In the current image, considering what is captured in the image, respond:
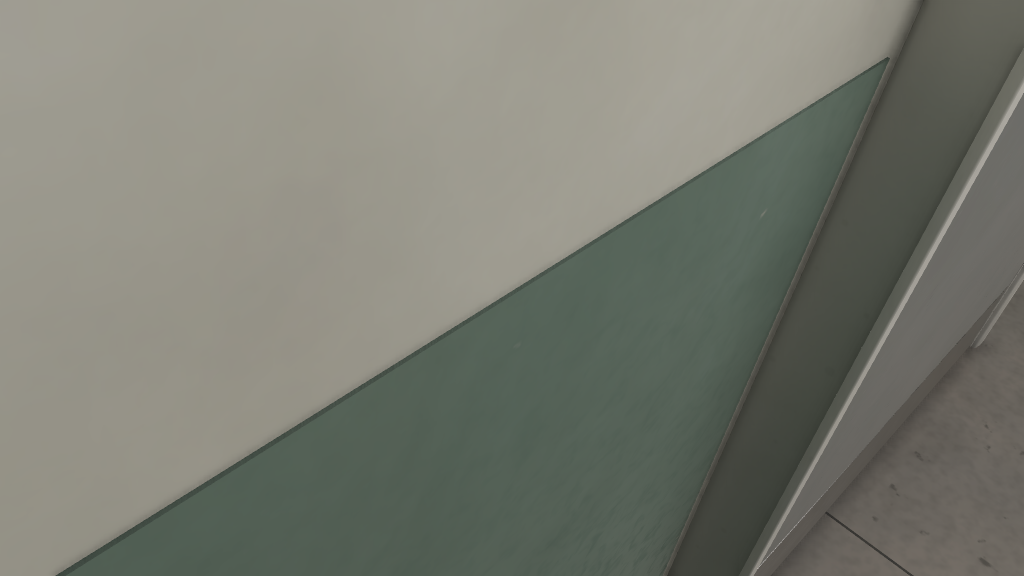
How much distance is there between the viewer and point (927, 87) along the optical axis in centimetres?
94.3

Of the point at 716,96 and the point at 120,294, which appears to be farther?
the point at 716,96

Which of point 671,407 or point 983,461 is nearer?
point 671,407

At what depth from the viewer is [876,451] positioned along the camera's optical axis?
2.037m

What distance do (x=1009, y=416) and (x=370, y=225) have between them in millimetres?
2173

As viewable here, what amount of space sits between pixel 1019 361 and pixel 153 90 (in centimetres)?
248.0

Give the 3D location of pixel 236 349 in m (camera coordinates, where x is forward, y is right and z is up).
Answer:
(0.437, -0.125, -0.028)

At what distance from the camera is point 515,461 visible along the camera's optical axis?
771mm

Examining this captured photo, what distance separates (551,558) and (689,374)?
241mm

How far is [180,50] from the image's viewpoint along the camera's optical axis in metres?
0.327

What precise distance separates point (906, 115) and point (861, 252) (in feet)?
0.559

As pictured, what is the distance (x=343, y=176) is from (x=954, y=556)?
6.116ft

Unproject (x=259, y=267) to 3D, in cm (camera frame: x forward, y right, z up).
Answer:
(41.8, -11.0, 0.9)

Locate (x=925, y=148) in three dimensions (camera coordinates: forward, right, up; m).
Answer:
(0.971, 0.418, 0.141)

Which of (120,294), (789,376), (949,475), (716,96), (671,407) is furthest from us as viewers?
(949,475)

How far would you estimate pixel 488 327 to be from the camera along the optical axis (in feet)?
1.986

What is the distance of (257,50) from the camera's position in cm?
35.1

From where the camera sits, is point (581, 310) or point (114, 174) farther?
point (581, 310)

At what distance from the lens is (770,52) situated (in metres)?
0.706

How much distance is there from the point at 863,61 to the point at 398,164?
588 millimetres

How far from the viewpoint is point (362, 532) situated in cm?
63.3

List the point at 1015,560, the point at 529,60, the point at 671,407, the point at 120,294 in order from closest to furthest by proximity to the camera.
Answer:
the point at 120,294
the point at 529,60
the point at 671,407
the point at 1015,560

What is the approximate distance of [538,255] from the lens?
609 mm
